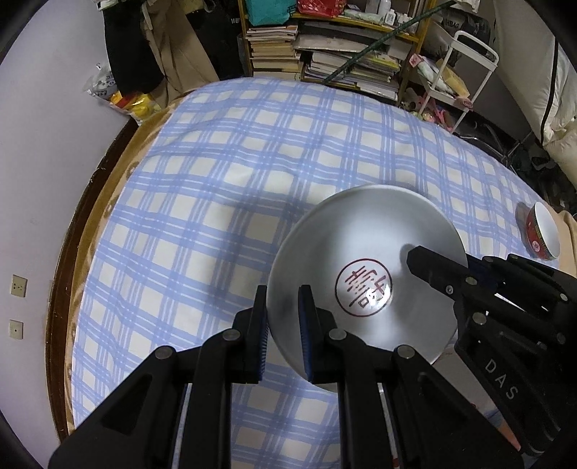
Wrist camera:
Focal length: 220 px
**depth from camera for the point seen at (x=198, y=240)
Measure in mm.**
Along the camera's viewing axis, the point seen at (x=198, y=240) is 224 millimetres out.

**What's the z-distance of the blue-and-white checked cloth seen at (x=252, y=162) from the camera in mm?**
From the lens, the blue-and-white checked cloth seen at (x=252, y=162) is about 258 millimetres away.

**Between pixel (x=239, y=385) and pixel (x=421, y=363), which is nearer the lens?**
Of the two, pixel (x=421, y=363) and pixel (x=239, y=385), the one nearest the camera is pixel (x=421, y=363).

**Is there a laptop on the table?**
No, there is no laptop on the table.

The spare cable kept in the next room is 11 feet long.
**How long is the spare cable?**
11 feet

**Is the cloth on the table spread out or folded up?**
It is spread out over the table.

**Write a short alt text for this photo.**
A black robot gripper is at a white bowl with a red design in it, over a table with a checked cloth.

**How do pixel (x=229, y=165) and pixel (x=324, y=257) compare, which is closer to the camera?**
Between pixel (x=229, y=165) and pixel (x=324, y=257), the one more in the foreground is pixel (x=324, y=257).

